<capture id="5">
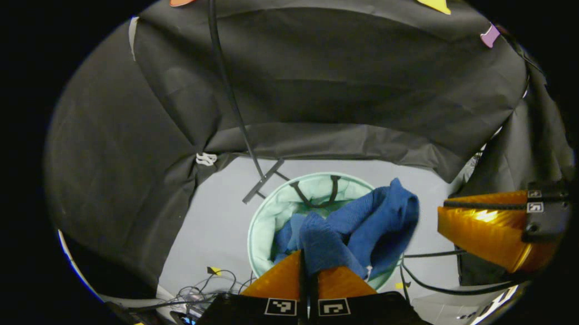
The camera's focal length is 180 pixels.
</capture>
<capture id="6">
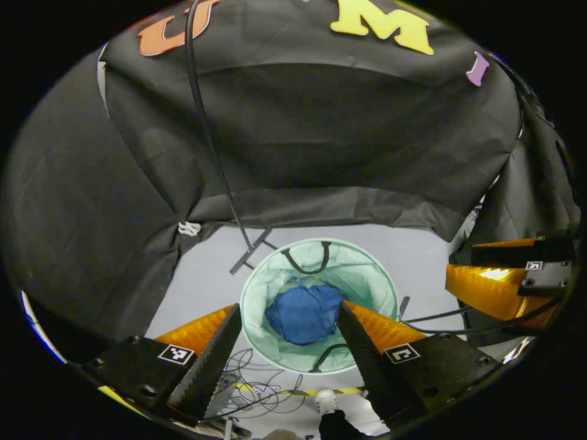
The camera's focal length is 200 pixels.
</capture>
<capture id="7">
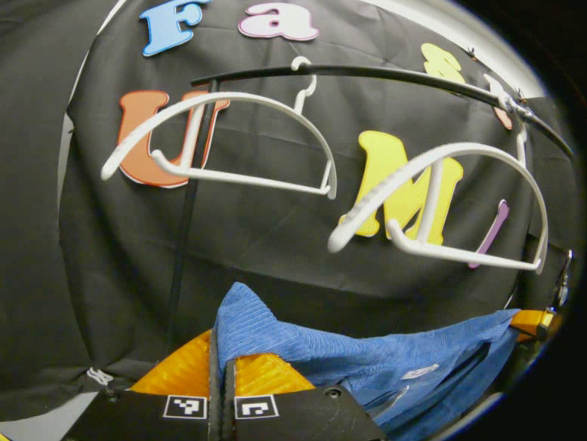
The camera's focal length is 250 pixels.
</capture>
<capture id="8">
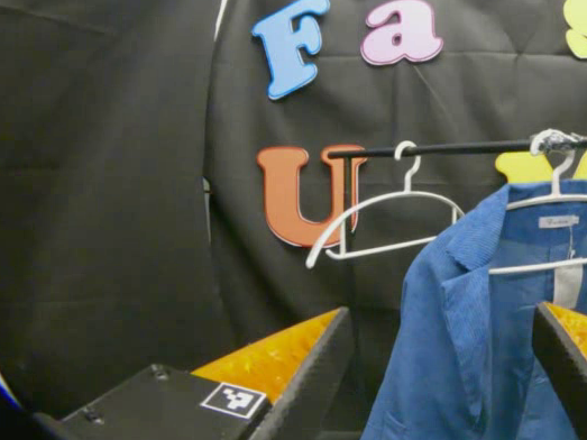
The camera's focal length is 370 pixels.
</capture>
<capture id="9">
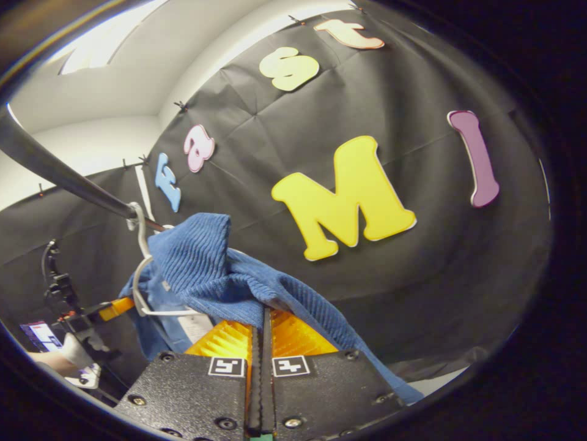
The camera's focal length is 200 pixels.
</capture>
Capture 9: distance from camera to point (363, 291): 0.52 m
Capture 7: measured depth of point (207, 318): 0.58 m
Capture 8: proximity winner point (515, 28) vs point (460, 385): Point (460, 385)
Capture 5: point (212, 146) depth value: 0.87 m
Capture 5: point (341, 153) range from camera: 0.86 m
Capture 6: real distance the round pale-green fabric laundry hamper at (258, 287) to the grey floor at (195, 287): 0.62 m
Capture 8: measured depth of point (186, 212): 0.96 m
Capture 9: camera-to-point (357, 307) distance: 0.53 m
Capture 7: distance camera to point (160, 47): 0.44 m
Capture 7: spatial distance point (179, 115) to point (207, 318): 0.61 m
